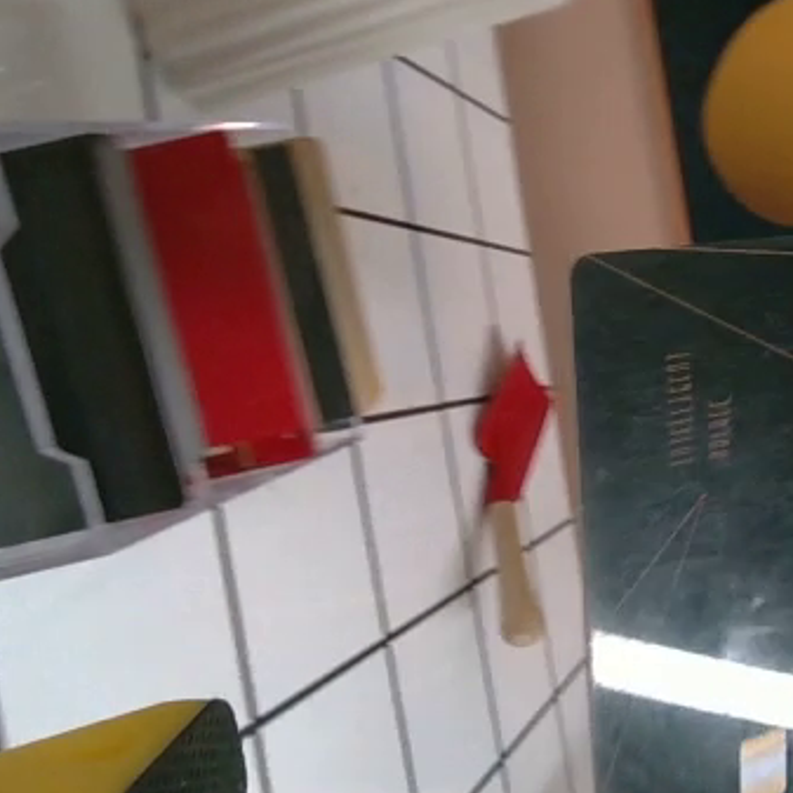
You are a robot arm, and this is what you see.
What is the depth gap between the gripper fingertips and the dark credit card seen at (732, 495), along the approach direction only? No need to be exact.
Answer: About 4 cm
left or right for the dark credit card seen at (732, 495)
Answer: Right
